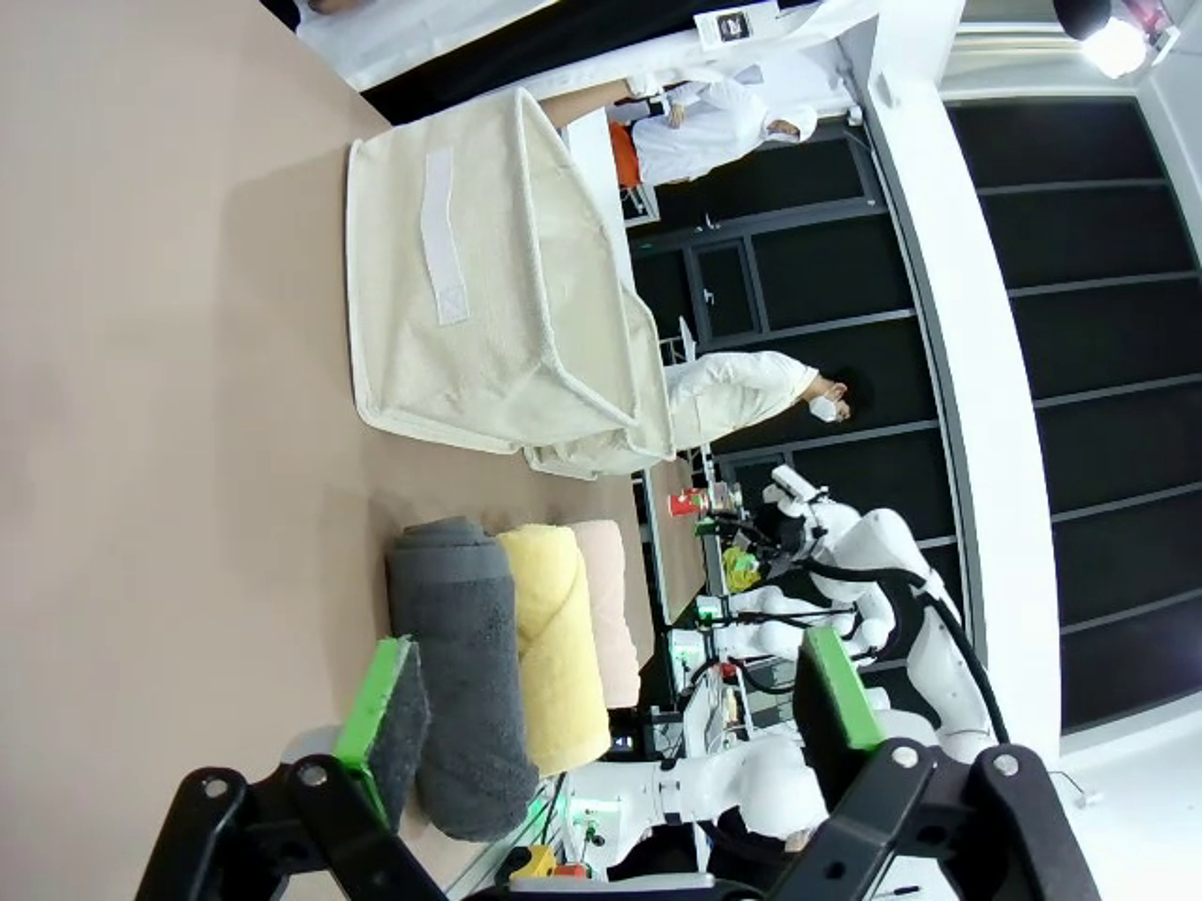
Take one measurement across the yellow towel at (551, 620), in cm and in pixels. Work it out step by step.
Real span ≈ 21.3 cm
Opposite edges: (538, 526), (572, 766)
Span in the image = √((572 - 538)² + (766 - 526)²) = 242 px
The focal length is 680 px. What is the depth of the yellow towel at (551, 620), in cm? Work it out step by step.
Depth = focal length · real span / span in the image = 680 · 21.3 / 242 = 59.9 cm
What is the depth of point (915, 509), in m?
4.382
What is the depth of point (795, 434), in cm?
454.6
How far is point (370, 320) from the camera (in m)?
0.425
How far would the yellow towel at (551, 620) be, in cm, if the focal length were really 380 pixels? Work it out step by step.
Depth = focal length · real span / span in the image = 380 · 21.3 / 242 = 33.4 cm
